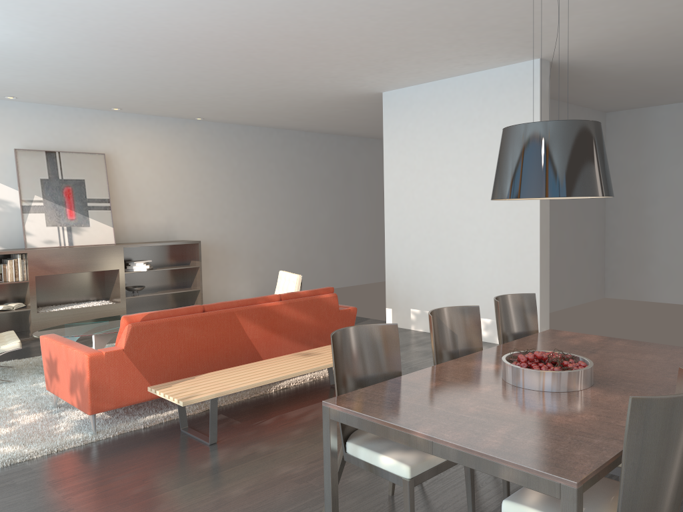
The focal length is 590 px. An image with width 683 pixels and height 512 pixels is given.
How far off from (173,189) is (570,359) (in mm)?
7858

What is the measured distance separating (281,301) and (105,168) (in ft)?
16.1

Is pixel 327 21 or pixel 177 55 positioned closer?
pixel 327 21

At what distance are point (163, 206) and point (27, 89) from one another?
278 cm

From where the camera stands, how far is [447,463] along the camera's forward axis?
2.68 m

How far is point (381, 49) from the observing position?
5.81m

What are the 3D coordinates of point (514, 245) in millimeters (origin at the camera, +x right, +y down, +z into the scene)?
(1937, -65, 6620)

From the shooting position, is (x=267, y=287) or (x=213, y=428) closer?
(x=213, y=428)

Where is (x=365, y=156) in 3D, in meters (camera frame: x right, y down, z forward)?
(0.51, -2.03, 12.70)

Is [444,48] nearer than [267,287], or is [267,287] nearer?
[444,48]

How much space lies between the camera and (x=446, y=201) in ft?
23.8

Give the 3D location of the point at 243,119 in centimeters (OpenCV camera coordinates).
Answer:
(-165, -220, 991)

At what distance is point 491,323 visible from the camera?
22.6 ft

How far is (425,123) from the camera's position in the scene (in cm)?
742

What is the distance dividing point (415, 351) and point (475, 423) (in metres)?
4.27

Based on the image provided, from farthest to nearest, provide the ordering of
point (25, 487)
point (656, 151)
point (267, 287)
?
point (267, 287) > point (656, 151) > point (25, 487)

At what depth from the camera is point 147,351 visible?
429 cm

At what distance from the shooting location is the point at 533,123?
8.81ft

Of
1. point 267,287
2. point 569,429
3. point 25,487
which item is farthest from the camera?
point 267,287

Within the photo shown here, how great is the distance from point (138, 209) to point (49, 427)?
537 cm

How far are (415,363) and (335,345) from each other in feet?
10.8

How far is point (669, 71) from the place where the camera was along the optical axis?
702 centimetres

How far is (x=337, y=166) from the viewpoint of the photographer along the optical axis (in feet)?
39.8
